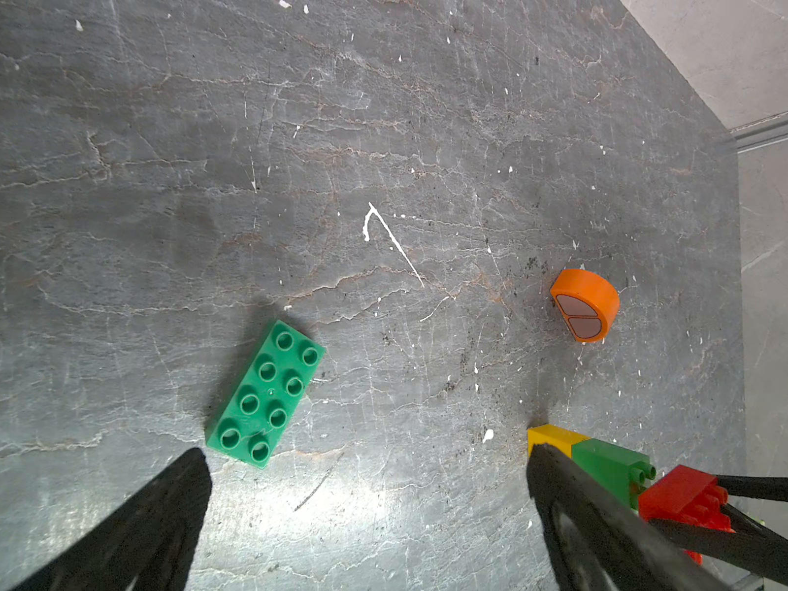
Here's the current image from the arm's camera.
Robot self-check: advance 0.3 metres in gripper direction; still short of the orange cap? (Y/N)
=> N
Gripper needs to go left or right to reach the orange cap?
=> right
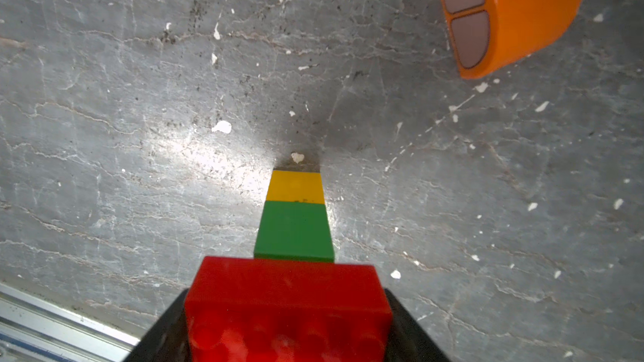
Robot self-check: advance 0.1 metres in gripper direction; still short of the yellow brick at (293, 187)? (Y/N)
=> N
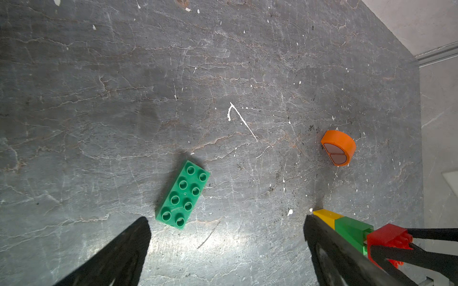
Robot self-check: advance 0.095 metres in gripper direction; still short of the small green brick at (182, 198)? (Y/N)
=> N
